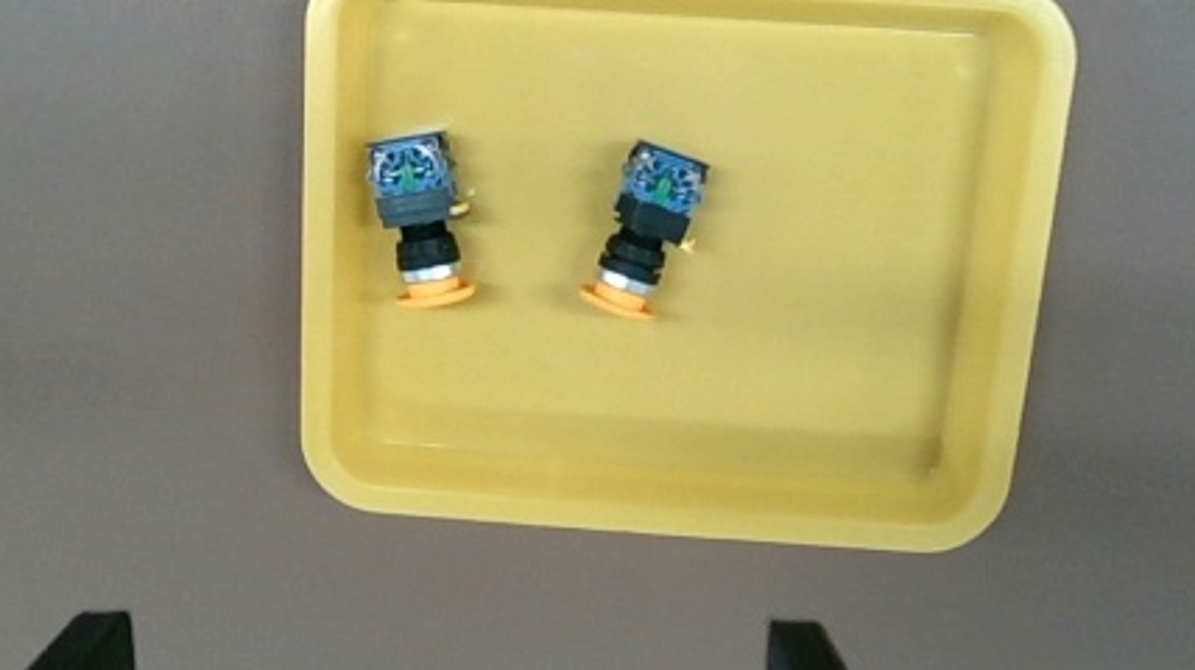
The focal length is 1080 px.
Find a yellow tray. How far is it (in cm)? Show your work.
Position in the image: (822, 381)
Opposite edges: (306, 224), (1042, 269)
Apparent span = sqrt((1042 - 306)**2 + (269 - 224)**2) = 737 px
True span ~ 33.2 cm
Distance = focal length * true span / apparent span = 1080 * 33.2 / 737 = 48.7 cm
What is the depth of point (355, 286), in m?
0.52
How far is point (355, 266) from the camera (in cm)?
51.8
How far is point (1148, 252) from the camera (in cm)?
50.1
